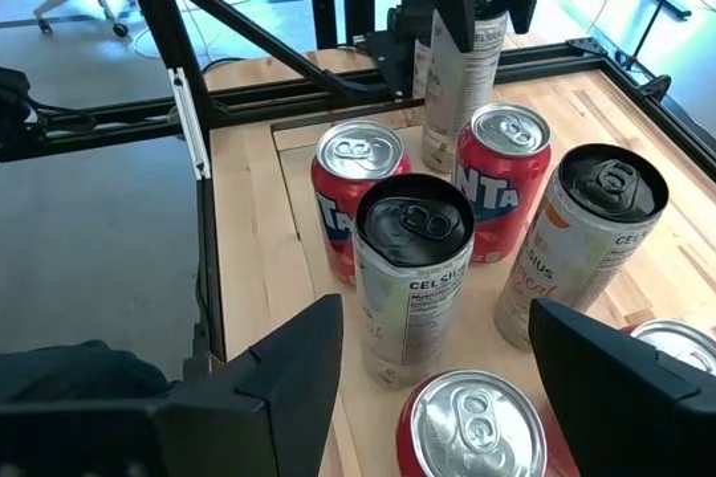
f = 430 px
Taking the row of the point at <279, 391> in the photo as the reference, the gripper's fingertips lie above it.
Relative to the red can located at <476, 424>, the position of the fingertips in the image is higher.
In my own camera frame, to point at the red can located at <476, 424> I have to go down.
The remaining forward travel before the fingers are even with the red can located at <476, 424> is 40 millimeters.
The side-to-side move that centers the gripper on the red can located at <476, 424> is 17 millimeters right.
